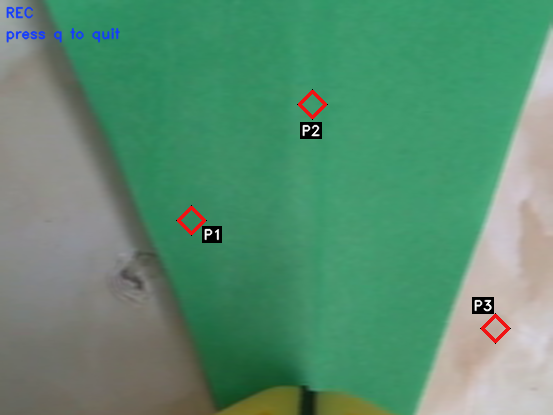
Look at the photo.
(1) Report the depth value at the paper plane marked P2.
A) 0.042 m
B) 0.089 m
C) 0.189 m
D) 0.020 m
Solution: B)
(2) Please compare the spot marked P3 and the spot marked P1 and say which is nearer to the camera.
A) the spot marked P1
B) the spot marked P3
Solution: A)
